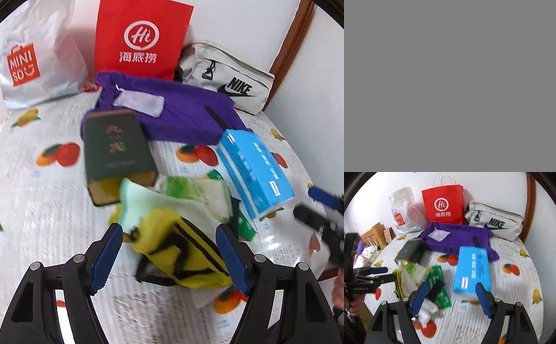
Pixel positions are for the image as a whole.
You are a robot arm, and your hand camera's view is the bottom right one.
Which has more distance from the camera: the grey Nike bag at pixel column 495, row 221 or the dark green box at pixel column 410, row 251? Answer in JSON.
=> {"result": "grey Nike bag"}
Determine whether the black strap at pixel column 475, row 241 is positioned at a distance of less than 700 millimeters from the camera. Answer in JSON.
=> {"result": true}
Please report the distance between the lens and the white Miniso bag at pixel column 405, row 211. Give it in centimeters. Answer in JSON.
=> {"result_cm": 35.5}
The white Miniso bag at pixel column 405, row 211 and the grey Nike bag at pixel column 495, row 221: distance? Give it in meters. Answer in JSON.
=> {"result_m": 0.508}
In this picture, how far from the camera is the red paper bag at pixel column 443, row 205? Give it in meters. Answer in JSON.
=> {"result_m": 0.382}
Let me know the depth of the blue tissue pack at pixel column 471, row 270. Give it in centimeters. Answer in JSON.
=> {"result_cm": 19.4}
